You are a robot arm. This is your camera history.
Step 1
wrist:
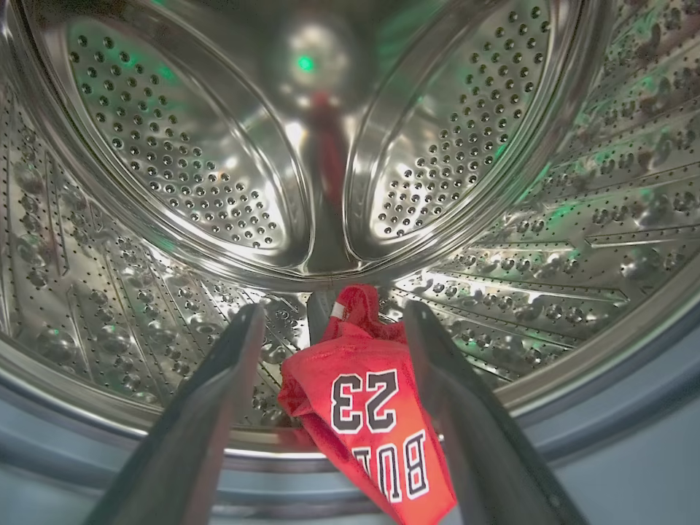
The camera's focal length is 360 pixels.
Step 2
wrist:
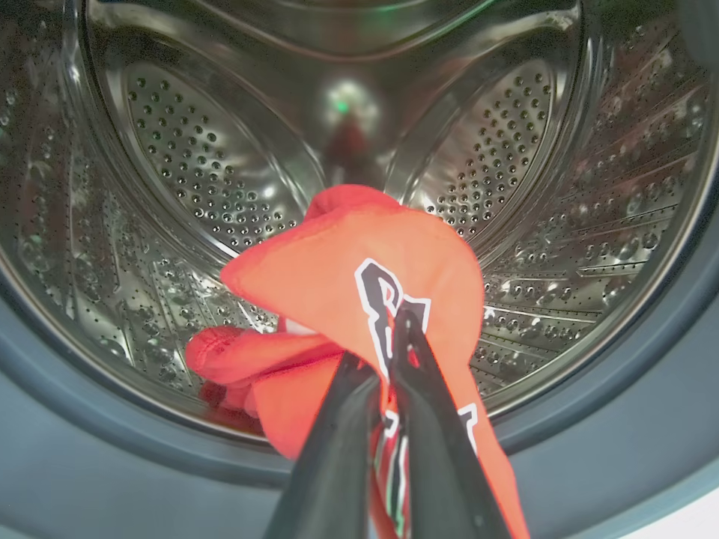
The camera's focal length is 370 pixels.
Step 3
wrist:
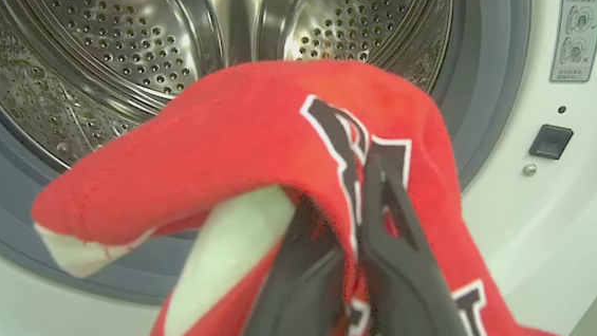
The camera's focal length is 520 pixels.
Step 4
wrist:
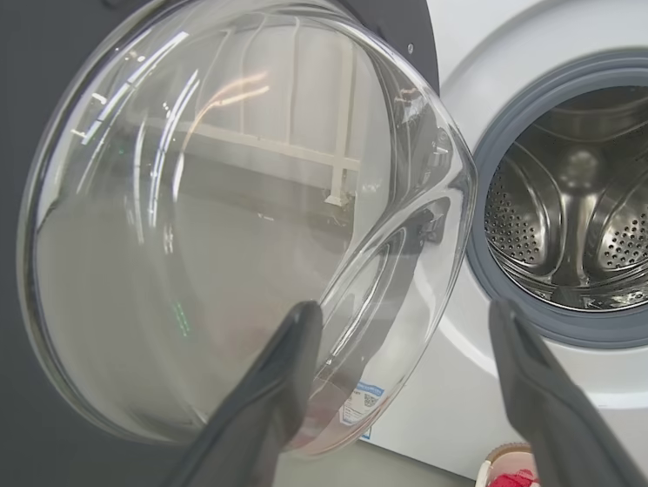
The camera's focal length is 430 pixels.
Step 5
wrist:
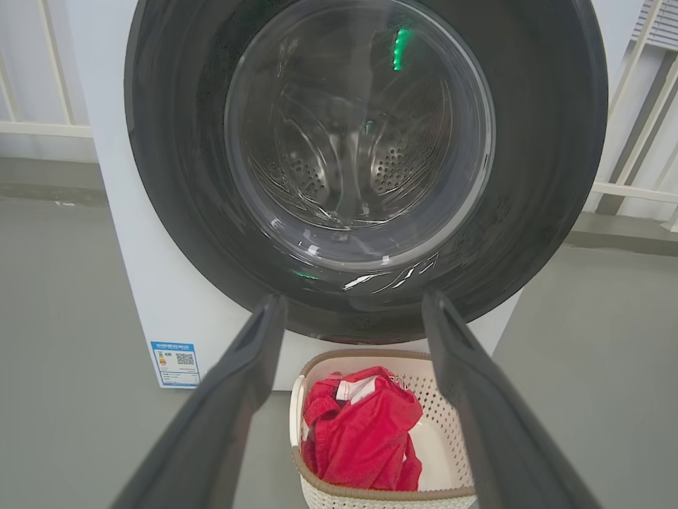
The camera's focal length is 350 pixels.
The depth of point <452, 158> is 17.4 in.
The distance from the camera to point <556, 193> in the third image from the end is 12.1 in.
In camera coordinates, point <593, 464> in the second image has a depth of 7.4 in.
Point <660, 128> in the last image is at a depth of 49.3 in.
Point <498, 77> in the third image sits 10.3 in from the camera.
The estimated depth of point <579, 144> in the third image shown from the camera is 11.2 in.
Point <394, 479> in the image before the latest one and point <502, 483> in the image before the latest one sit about 6.7 in from each other.
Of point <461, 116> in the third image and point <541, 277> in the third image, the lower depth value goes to point <461, 116> in the third image.
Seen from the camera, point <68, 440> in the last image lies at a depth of 19.8 in.
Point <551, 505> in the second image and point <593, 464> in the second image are 1.3 in apart.
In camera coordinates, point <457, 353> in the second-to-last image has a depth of 22.5 in.
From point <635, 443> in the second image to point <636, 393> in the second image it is 1.1 in.
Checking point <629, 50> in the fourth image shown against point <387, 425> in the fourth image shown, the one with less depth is point <629, 50> in the fourth image shown.
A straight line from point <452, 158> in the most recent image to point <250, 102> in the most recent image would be 10.0 in long.
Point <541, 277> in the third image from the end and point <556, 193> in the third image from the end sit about 2.5 in from each other.
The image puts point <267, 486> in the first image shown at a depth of 6.7 in.
